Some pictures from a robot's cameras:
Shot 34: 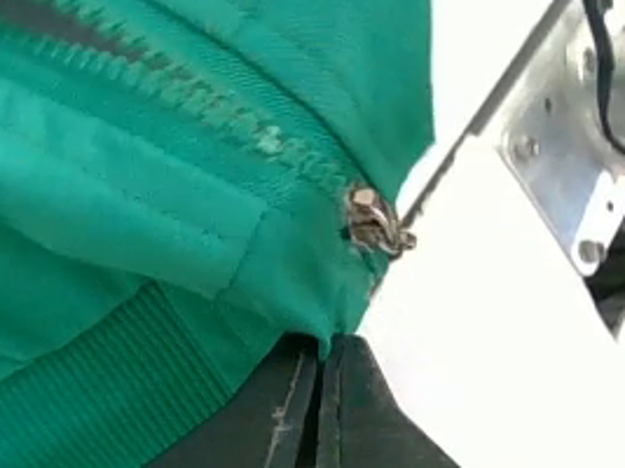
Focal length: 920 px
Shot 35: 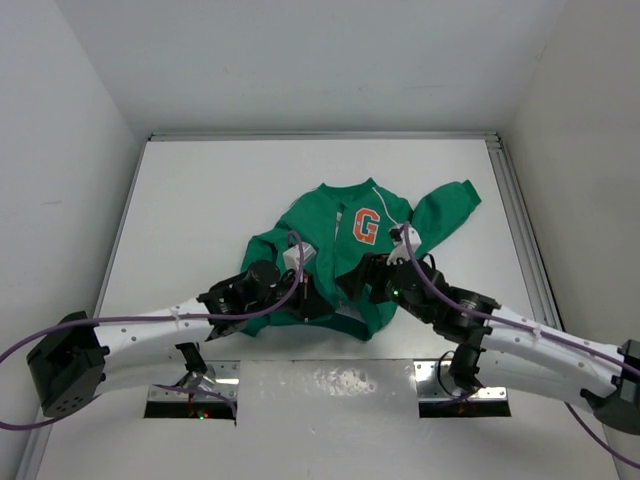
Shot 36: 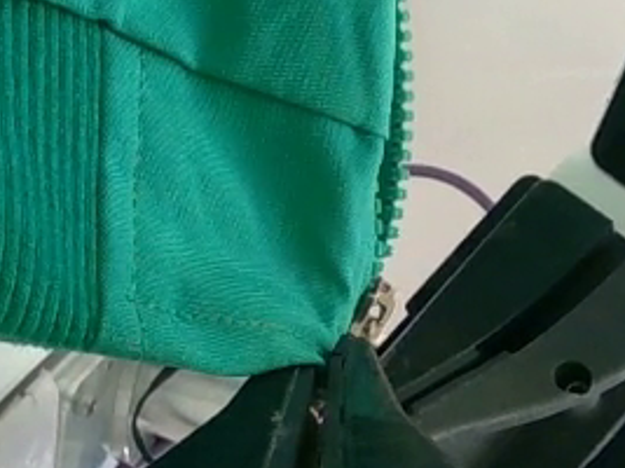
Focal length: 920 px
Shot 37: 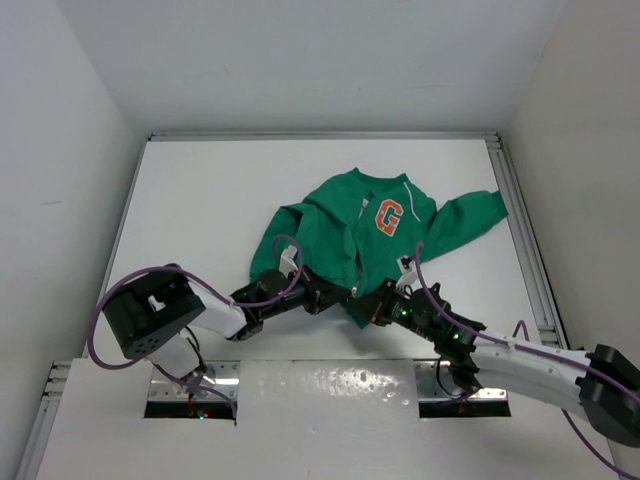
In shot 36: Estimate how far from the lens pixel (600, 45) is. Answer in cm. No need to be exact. about 65 cm
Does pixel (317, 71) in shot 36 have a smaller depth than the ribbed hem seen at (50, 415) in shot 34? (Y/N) Y
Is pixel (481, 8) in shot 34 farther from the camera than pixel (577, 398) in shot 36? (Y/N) Y
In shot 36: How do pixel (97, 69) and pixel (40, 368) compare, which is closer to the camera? pixel (97, 69)
